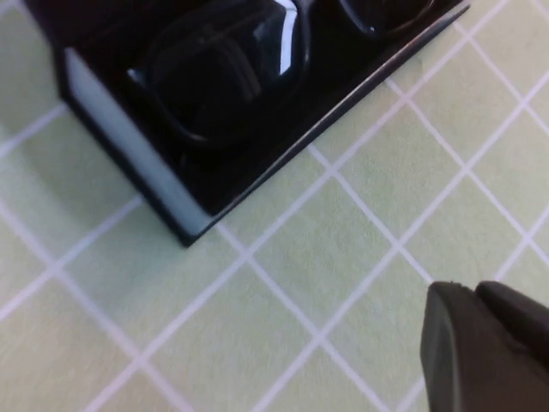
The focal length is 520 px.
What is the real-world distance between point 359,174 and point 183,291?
8.5 cm

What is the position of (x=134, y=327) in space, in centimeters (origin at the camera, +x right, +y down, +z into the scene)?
(-4.7, 3.9, 17.7)

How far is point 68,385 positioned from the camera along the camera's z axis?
0.166 m

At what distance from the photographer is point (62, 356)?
168mm

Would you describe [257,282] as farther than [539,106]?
No

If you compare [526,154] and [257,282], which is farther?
[526,154]

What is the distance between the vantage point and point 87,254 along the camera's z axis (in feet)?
0.582

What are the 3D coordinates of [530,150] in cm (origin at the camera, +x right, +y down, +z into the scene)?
(11.8, -2.9, 23.9)

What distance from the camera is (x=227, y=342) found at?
18.4cm

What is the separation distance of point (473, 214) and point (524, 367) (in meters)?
0.157

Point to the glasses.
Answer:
(224,77)

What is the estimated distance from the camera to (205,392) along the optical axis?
179 mm

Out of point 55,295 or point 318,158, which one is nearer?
point 55,295

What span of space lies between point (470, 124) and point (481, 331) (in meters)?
0.166

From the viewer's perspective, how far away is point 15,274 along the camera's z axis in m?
0.168

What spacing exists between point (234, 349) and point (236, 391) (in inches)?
0.55

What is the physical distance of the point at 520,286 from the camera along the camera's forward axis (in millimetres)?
222

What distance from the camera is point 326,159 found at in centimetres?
21.0
